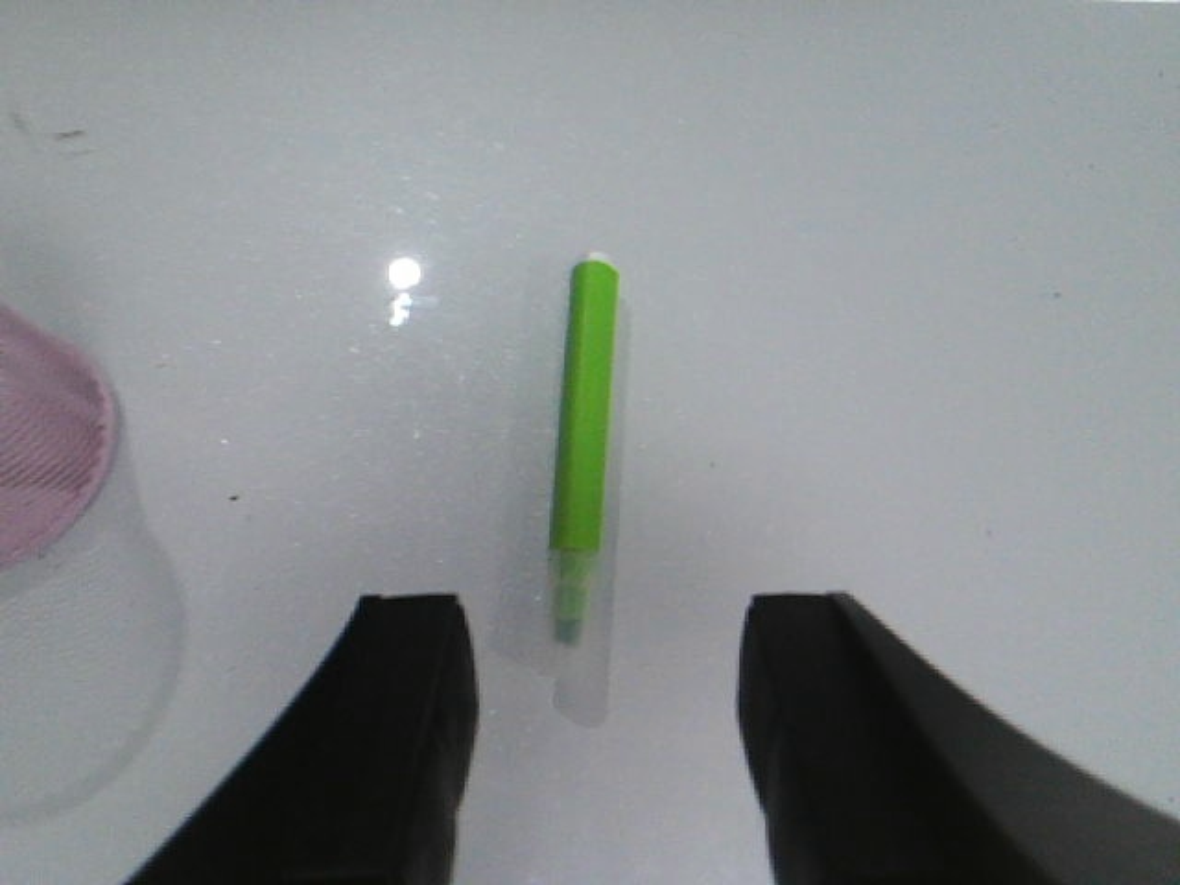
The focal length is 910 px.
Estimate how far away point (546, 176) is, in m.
0.323
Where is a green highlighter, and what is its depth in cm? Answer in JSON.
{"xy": [583, 434], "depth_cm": 27.9}
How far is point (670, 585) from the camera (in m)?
0.273
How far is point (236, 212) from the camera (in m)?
0.322
